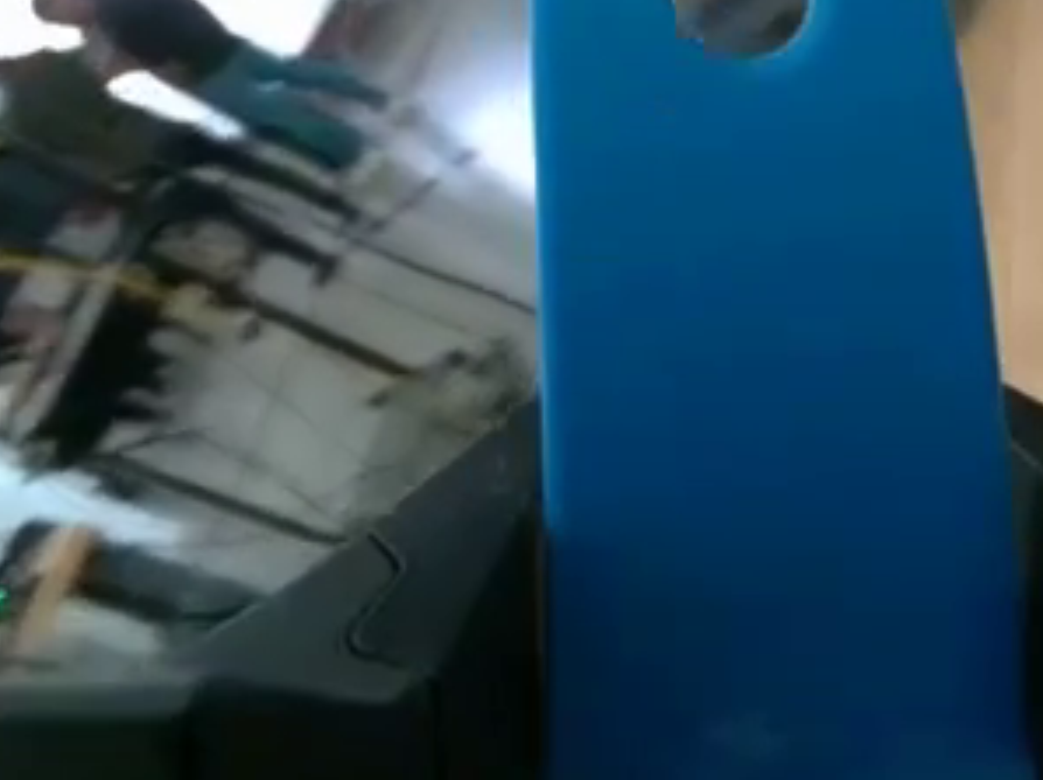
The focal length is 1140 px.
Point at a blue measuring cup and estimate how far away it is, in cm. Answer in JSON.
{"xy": [782, 529], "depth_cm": 7.9}
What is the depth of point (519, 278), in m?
3.45
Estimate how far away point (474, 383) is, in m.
3.11
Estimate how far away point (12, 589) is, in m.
2.38
